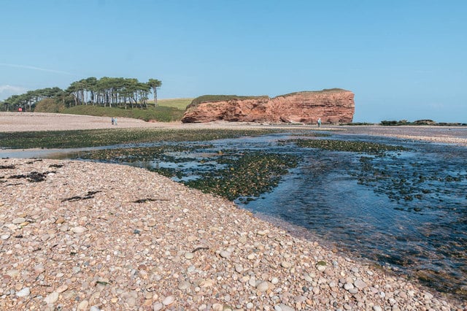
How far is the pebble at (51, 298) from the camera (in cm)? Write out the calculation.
Edge pixels: (45, 302), (58, 293)
Actual size ≈ 30.5 cm
Apparent size = sqrt((58 - 45)^2 + (302 - 293)^2) = 16 px
Focal length ≈ 290 px
Depth = focal length * actual size / apparent size = 290 * 30.5 / 16 = 552.8 cm
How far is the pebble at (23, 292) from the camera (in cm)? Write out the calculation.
Edge pixels: (16, 295), (29, 289)
Actual size ≈ 28.6 cm
Apparent size = sqrt((29 - 16)^2 + (295 - 289)^2) = 14 px
Depth = focal length * actual size / apparent size = 290 * 28.6 / 14 = 592.4 cm
